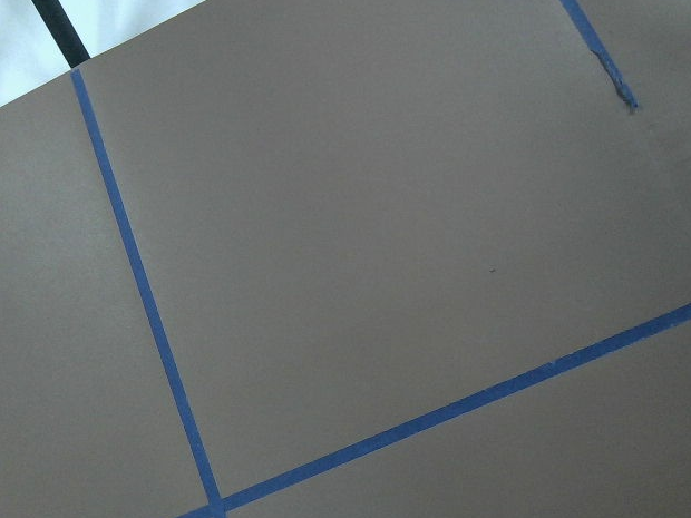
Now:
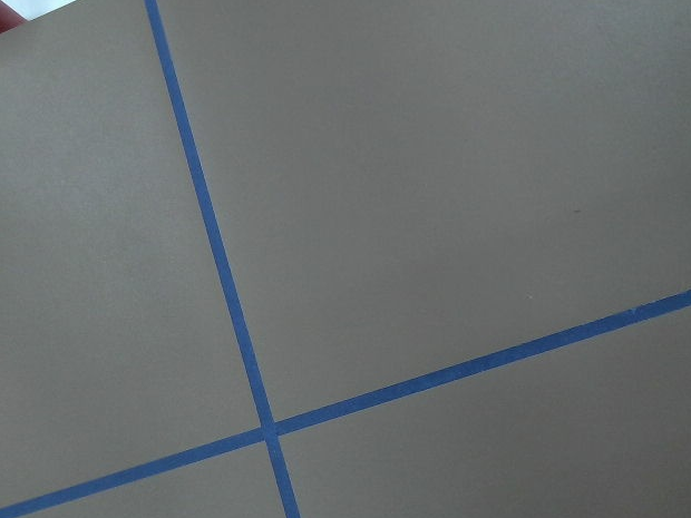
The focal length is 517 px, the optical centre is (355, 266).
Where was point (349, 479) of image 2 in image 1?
out of view
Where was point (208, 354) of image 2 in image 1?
[155, 435]
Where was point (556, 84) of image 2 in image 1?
[464, 150]
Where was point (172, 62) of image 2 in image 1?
[106, 154]
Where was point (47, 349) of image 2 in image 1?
[1, 440]
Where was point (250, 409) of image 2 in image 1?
[197, 487]
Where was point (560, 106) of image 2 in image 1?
[468, 171]
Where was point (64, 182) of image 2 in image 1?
[10, 276]
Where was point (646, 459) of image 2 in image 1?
[577, 509]
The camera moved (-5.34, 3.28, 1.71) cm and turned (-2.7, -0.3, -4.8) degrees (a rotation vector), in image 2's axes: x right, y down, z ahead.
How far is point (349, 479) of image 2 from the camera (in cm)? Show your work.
Match in image 1: out of view, so can't triangulate
Depth by eye ≈ 37.0 cm
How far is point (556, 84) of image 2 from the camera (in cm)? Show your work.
Match in image 1: (464, 150)
Lens distortion: small
With the camera's turn undone = (464, 150) rotated by (2.7, 0.3, 4.8) degrees = (479, 134)
Shift in x = 479 - 556 = -77 px
Pixels from centre = 479 - 355 = 124 px
Depth = (focal length × move right - pixels from centre × move ahead) / shift = (517 × (-5.34) - 124 × 1.71) / (-77) = (-2760.78 - 212.04) / (-77) = -2972.82 / (-77) = 38.6 cm
